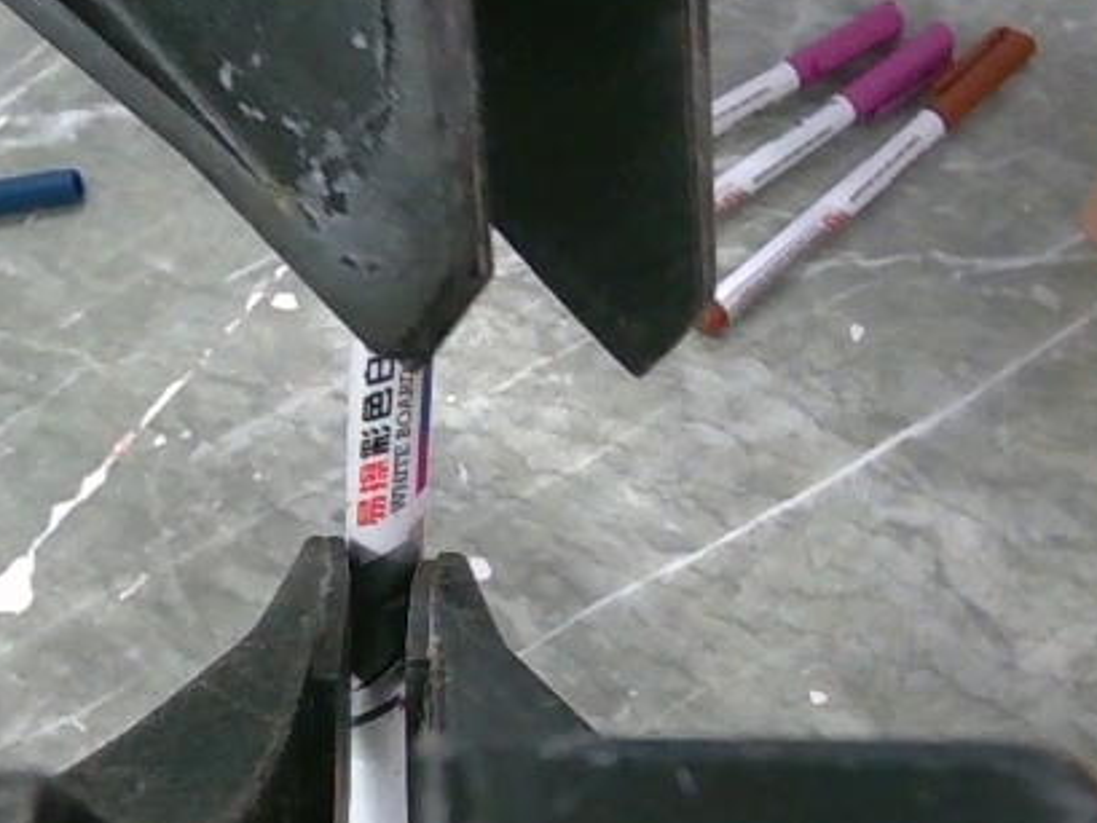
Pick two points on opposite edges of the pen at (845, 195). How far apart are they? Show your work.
Actual span ≈ 13.9 cm
Endpoints: (701, 328), (1024, 32)
Apparent span = √((1024 - 701)² + (328 - 32)²) = 438 px
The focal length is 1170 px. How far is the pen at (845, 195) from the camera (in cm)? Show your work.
Depth = focal length × actual span / apparent span = 1170 × 13.9 / 438 = 37.1 cm
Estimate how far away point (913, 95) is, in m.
0.370
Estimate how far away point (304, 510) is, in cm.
35.1
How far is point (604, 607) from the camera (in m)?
0.324
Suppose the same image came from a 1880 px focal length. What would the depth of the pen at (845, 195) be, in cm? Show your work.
Depth = focal length × actual span / apparent span = 1880 × 13.9 / 438 = 59.7 cm
